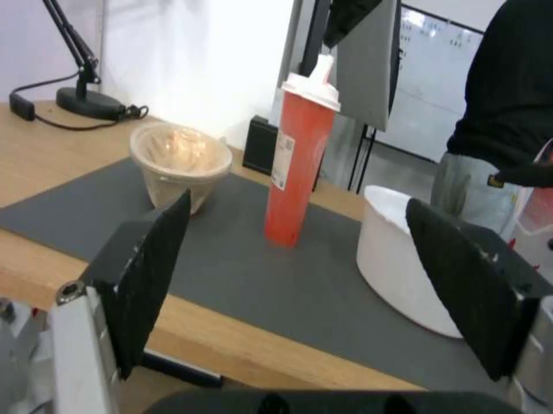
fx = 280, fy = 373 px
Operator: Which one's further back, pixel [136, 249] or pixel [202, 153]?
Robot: pixel [202, 153]
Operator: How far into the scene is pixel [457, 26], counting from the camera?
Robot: approx. 274.1 cm
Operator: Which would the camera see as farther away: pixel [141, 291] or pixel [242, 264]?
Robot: pixel [242, 264]
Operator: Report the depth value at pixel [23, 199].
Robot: approx. 32.7 cm
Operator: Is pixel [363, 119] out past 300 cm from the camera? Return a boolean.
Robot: false
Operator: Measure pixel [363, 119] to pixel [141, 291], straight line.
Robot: approx. 214.1 cm
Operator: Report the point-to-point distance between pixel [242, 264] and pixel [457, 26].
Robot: approx. 333.1 cm
